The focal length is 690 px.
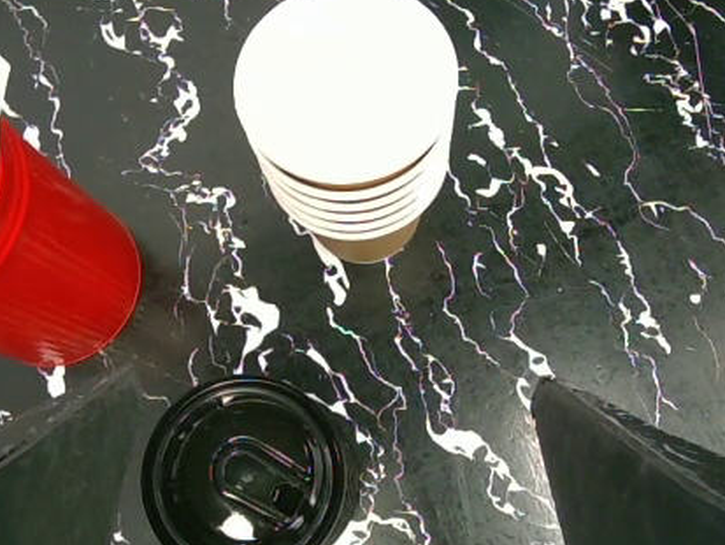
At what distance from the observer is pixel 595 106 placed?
430 mm

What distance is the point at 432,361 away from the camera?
0.39 metres

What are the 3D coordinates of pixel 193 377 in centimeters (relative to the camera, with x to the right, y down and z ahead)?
(-9.9, 6.2, 40.0)

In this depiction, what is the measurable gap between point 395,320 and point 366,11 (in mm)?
182

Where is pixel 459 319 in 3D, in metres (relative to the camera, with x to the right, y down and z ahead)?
(0.056, 0.027, 0.399)

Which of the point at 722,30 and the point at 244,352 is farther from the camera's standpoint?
the point at 722,30

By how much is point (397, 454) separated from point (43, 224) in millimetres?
218

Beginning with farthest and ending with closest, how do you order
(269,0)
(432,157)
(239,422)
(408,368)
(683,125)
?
(269,0), (683,125), (408,368), (239,422), (432,157)

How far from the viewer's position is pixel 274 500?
12.01 inches

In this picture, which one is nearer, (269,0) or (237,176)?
(237,176)

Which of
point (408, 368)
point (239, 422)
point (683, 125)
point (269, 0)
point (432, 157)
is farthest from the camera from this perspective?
point (269, 0)

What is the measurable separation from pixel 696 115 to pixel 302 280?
0.853 feet

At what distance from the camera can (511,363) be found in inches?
15.38

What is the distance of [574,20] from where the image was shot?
0.45 meters

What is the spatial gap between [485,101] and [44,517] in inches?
15.20

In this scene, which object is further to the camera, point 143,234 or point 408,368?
point 143,234

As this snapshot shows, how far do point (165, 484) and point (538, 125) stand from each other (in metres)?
0.30

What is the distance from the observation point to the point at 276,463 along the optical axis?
31.0 cm

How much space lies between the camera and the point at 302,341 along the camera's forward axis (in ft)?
1.32

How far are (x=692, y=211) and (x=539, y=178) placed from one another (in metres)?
0.09

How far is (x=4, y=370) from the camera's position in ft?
1.33

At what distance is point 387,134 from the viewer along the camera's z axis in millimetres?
263

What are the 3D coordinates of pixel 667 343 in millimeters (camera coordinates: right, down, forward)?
(173, 41, 388)
